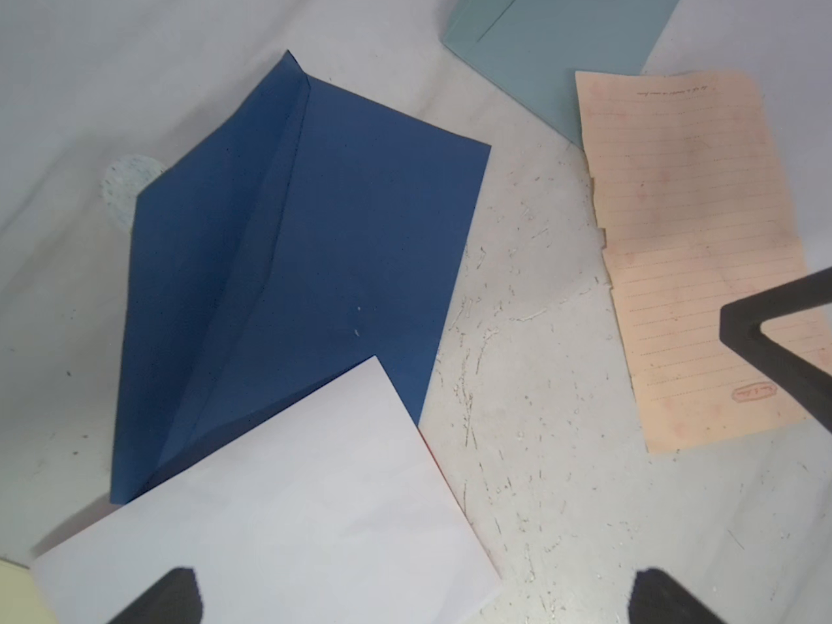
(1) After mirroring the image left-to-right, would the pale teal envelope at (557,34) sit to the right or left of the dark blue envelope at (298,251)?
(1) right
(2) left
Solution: 2
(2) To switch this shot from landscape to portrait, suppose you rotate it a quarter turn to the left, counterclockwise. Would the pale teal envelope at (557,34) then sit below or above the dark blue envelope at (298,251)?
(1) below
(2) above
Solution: 2
